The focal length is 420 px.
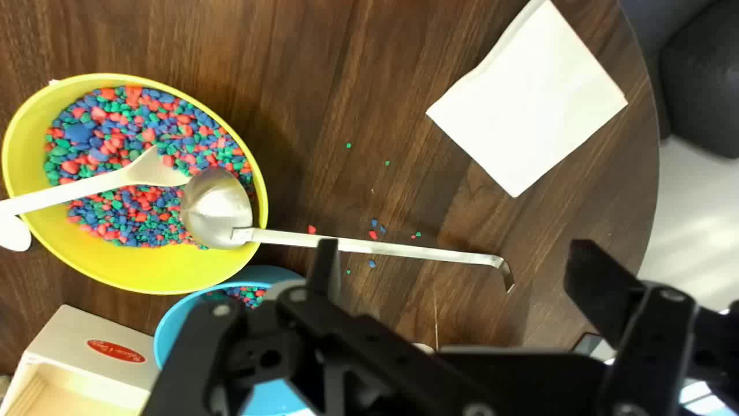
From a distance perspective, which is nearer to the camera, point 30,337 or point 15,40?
point 15,40

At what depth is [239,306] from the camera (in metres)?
0.110

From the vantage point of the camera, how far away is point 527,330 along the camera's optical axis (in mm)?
493

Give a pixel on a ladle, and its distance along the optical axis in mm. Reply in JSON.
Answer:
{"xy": [374, 248], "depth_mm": 365}

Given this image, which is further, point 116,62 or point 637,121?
point 637,121

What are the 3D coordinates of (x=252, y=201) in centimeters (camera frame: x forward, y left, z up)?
(35.6, 10.1, 0.7)

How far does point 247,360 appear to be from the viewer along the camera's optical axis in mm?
109

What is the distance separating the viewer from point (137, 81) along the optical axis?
0.897 feet

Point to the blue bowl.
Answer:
(173, 323)

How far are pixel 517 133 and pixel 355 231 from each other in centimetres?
17.1

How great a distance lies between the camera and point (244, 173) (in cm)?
34.6

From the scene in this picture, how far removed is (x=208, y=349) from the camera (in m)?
0.094

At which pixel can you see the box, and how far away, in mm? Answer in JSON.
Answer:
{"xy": [118, 342], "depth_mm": 425}

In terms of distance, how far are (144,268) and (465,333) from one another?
340mm

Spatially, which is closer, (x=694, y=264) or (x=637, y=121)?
(x=637, y=121)

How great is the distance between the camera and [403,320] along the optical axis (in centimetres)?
47.2

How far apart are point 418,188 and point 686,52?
79.2cm

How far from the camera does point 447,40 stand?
325 mm

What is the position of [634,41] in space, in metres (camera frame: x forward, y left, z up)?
(0.334, -0.205, 0.132)

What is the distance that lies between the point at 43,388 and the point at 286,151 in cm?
39.7
